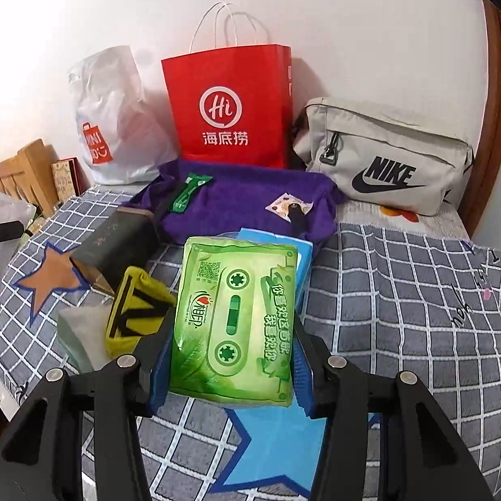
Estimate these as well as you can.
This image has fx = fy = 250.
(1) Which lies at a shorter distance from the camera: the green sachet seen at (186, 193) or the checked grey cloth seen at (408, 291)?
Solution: The checked grey cloth
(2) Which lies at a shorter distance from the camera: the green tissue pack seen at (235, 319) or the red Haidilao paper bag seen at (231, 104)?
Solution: The green tissue pack
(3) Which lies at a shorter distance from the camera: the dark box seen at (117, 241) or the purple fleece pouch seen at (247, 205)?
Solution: The dark box
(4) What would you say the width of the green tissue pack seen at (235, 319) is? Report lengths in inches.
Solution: 1.9 inches
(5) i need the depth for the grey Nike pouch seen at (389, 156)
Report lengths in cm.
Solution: 34.5 centimeters
